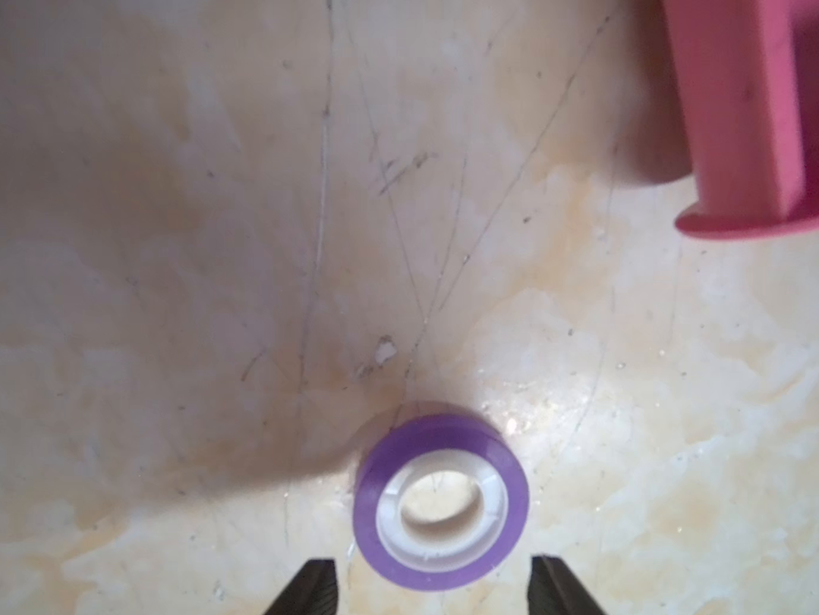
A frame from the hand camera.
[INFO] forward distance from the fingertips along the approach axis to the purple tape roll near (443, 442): 3 centimetres
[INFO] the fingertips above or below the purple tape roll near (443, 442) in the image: below
